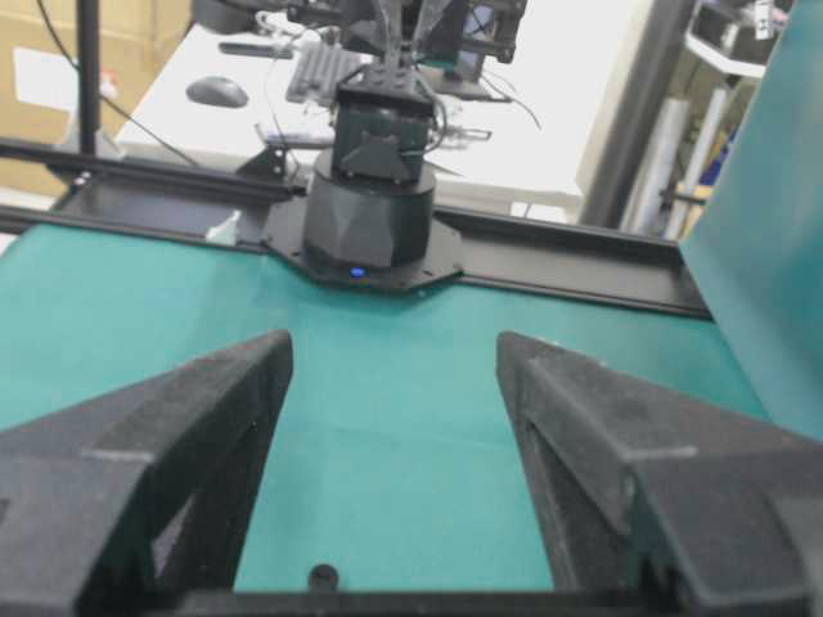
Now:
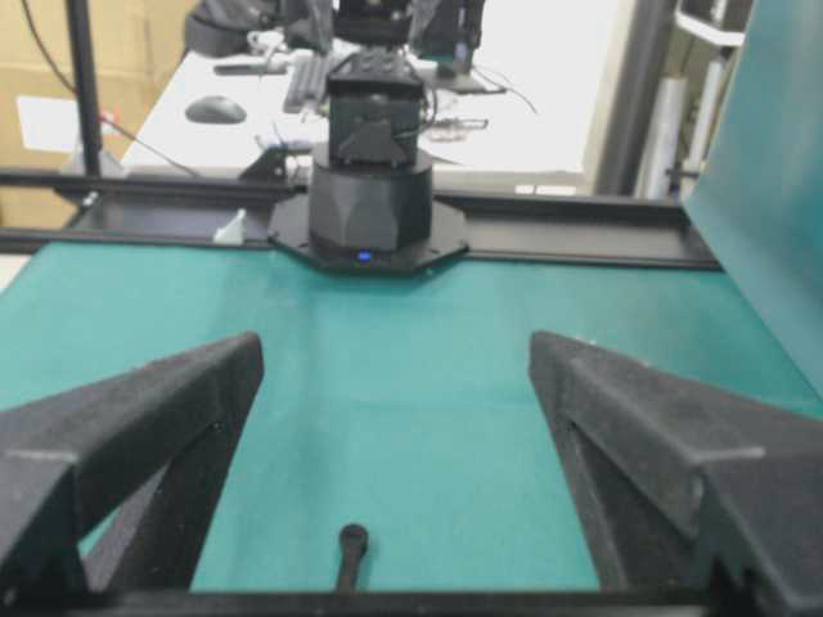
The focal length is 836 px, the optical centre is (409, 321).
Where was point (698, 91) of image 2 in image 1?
[700, 114]
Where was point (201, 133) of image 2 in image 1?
[201, 114]
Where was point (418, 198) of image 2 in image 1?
[418, 219]
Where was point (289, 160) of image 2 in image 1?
[289, 156]
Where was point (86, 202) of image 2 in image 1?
[78, 181]
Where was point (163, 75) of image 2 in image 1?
[167, 42]
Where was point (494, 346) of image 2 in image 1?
[479, 381]
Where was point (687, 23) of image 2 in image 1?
[696, 46]
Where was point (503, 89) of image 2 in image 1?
[508, 99]
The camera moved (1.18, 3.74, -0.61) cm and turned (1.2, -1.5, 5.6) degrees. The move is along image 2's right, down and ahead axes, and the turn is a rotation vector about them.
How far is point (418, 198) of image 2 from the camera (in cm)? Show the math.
Same point in image 1: (418, 219)
Lens distortion: small
Corrected for the turn = (418, 219) rotated by (-1.2, 1.5, -5.6) degrees = (431, 235)
Shift in y = 235 - 198 = 37 px
Pixels from centre = 235 - 321 = -86 px
Depth = (focal length * move down - pixels from centre * move ahead) / shift = (836 * 3.74 - (-86) * (-0.61)) / 37 = (3126.64 - 52.46) / 37 = 3074.18 / 37 = 83.1 cm
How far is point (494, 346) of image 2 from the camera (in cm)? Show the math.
Same point in image 1: (479, 381)
Lens distortion: small
Corrected for the turn = (479, 381) rotated by (-1.2, 1.5, -5.6) degrees = (508, 391)
Shift in y = 391 - 346 = 45 px
Pixels from centre = 391 - 321 = 70 px
Depth = (focal length * move down - pixels from centre * move ahead) / shift = (836 * 3.74 - 70 * (-0.61)) / 45 = (3126.64 - (-42.7)) / 45 = 3169.34 / 45 = 70.4 cm
